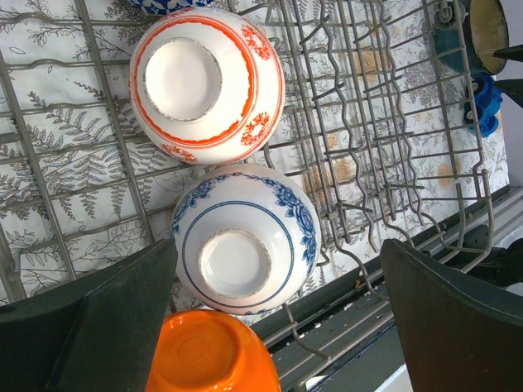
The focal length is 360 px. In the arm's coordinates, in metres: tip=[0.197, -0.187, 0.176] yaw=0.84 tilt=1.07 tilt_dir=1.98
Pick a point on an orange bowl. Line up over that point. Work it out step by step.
Orange bowl: at (212, 354)
Spot straight below the gripper: (180, 231)
Gap right in the picture ≈ 0.006 m
Gap up in the picture ≈ -0.071 m
Picture right, in the arm's axes = (cos(yaw), sin(yaw)) = (cos(0.84), sin(0.84)) = (0.667, 0.745)
Picture up, in the arm's axes = (-sin(yaw), cos(yaw)) = (-0.745, 0.667)
Move = gap right × picture right + gap up × picture up = 0.006 × (0.667, 0.745) + (-0.071) × (-0.745, 0.667) = (0.057, -0.043) m
New position = tip + move = (0.197, -0.187) + (0.057, -0.043) = (0.254, -0.230) m
Length of the move = √(0.057² + (-0.043)²) = 0.071 m
Lined up to begin with (within 0.02 m)? 0.071 ≥ 0.02, so no
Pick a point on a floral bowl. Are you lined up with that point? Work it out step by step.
Floral bowl: at (246, 227)
Spot straight below the gripper: (180, 231)
Gap right in the picture ≈ 0.029 m
Gap up in the picture ≈ 0.003 m
Picture right, in the arm's axes = (cos(yaw), sin(yaw)) = (cos(0.84), sin(0.84)) = (0.667, 0.745)
Picture up, in the arm's axes = (-sin(yaw), cos(yaw)) = (-0.745, 0.667)
Move = gap right × picture right + gap up × picture up = 0.029 × (0.667, 0.745) + 0.003 × (-0.745, 0.667) = (0.017, 0.024) m
New position = tip + move = (0.197, -0.187) + (0.017, 0.024) = (0.214, -0.163) m
Length of the move = √(0.017² + 0.024²) = 0.029 m
Lined up (within 0.02 m)? 0.029 ≥ 0.02, so no
